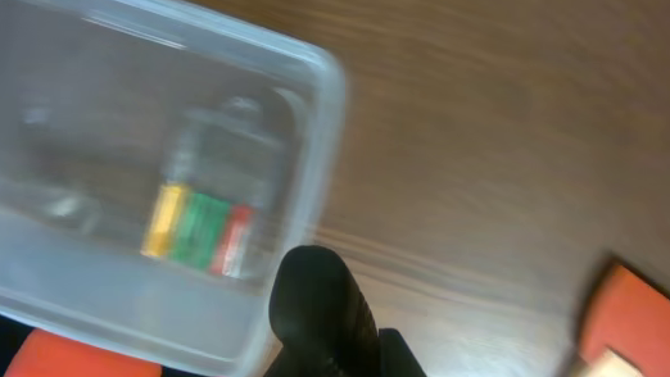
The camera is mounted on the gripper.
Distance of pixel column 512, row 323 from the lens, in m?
about 0.311 meters
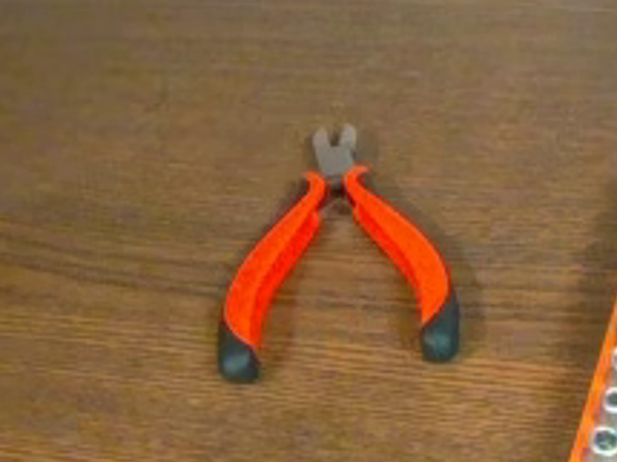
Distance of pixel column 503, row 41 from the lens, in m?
about 0.375 meters
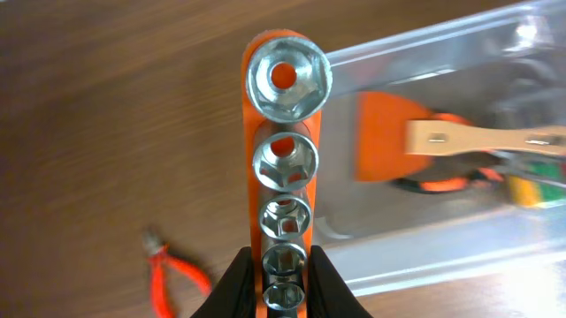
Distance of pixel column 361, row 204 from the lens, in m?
about 0.314 meters
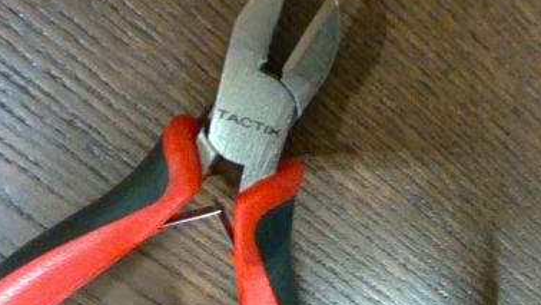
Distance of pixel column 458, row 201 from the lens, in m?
about 0.087 meters
